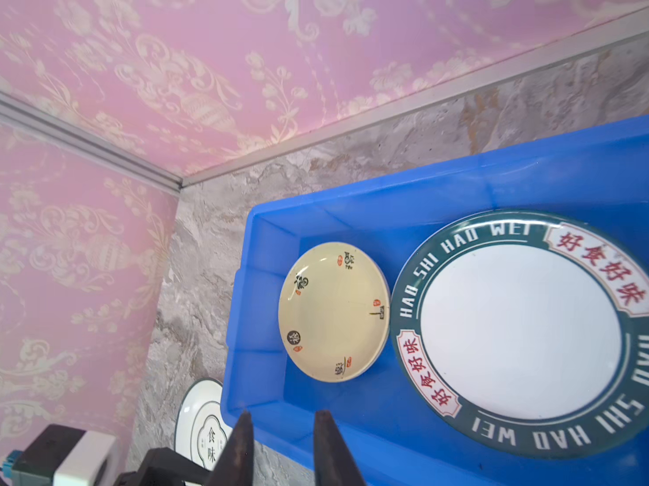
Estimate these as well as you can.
- Give the straight-line distance between the cream plate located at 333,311 and the tool tip.
(A) 276 mm
(B) 475 mm
- A
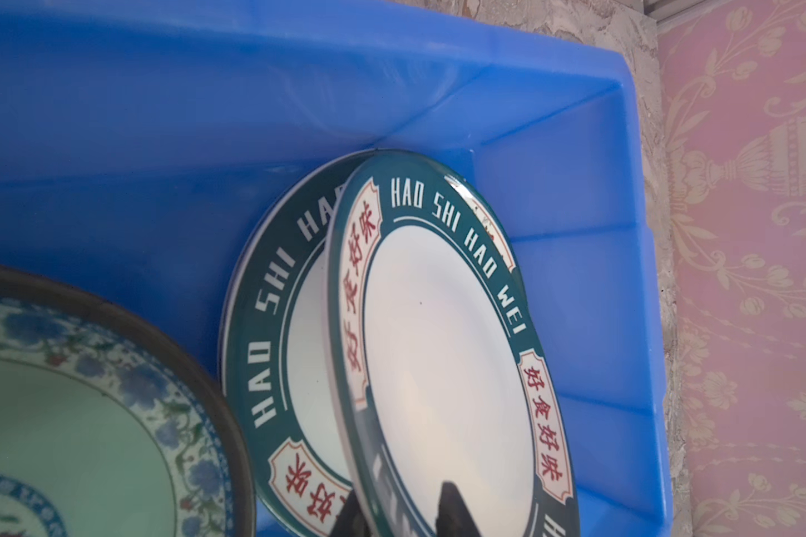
- Give the straight-line distance between the teal-patterned plate located at 20,423 and the tool tip.
(A) 23 mm
(B) 38 mm
(C) 101 mm
(D) 62 mm
- C
